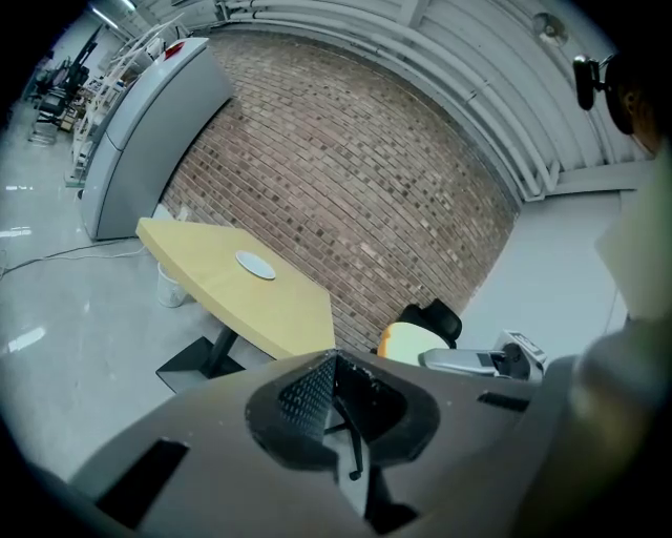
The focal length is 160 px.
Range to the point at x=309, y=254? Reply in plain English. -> The distance between the lens and the point at x=309, y=254 is 107.2 centimeters.
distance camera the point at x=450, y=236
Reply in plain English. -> The depth of the point at x=450, y=236 is 108.9 centimeters.
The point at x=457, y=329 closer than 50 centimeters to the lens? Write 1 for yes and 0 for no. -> 0
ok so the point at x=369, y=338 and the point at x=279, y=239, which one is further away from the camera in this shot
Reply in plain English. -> Between the point at x=369, y=338 and the point at x=279, y=239, the object deeper in the scene is the point at x=369, y=338.
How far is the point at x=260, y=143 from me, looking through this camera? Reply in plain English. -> Along the camera's viewing axis, the point at x=260, y=143 is 92.5 centimeters out.
